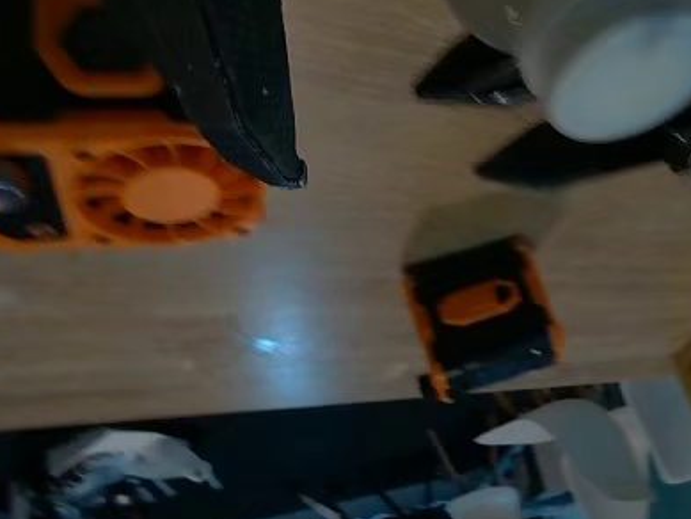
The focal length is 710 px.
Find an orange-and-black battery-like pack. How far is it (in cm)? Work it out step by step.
Pixel: (478, 301)
Endpoints: (461, 250), (497, 381)
Apparent size = √((497 − 461)² + (381 − 250)²) = 136 px
Actual size ≈ 8.3 cm
Depth = focal length × actual size / apparent size = 710 × 8.3 / 136 = 43.3 cm
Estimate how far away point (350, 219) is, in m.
0.38
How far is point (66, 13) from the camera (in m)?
0.17
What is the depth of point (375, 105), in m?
0.30
